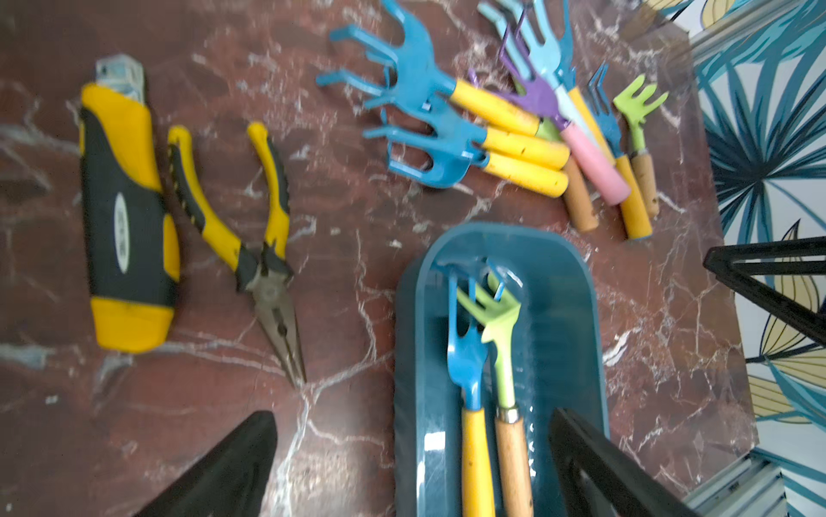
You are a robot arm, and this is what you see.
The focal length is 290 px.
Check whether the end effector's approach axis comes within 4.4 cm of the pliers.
no
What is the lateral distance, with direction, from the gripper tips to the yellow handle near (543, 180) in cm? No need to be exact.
right: 13 cm
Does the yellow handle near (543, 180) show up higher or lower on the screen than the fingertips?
higher
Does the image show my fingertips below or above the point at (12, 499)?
above
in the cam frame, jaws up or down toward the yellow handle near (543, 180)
up
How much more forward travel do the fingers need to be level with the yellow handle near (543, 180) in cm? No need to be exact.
23 cm
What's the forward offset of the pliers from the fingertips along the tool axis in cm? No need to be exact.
10 cm
